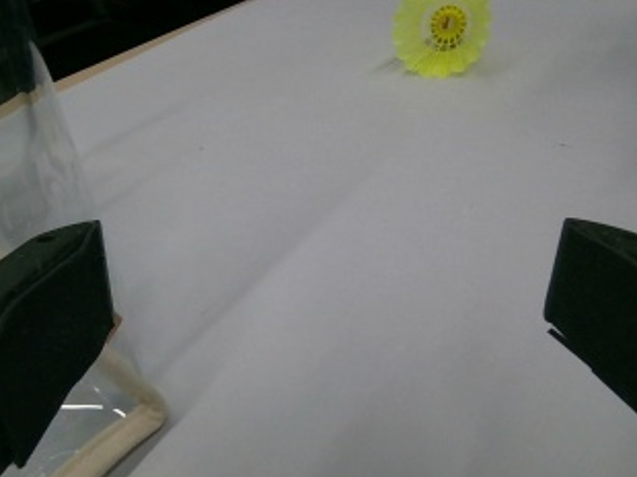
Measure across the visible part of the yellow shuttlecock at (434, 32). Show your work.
Real span ~ 6.3 cm
Edges: (393, 32), (488, 32)
Span in pixels = 488 - 393 = 95 px
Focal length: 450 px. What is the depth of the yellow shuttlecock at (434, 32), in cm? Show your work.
Depth = focal length * real span / span in pixels = 450 * 6.3 / 95 = 29.8 cm
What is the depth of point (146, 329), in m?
0.178
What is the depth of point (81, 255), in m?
0.081
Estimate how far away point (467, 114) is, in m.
0.276
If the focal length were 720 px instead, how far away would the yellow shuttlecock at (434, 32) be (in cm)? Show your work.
Depth = focal length * real span / span in pixels = 720 * 6.3 / 95 = 47.7 cm
